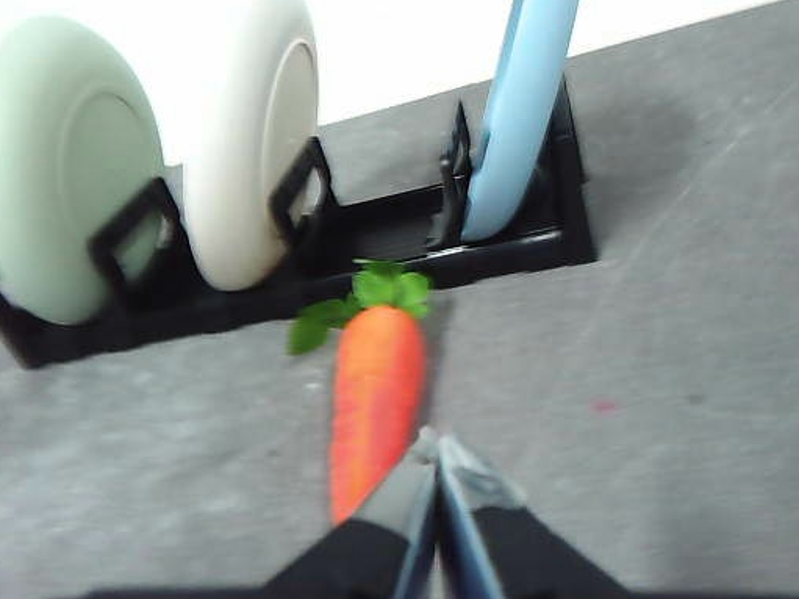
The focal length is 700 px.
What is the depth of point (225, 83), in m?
0.35
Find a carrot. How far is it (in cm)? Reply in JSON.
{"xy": [383, 349], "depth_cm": 32.8}
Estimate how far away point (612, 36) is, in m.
0.71
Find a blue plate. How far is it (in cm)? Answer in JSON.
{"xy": [543, 13], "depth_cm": 30.8}
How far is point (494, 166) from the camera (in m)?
0.35
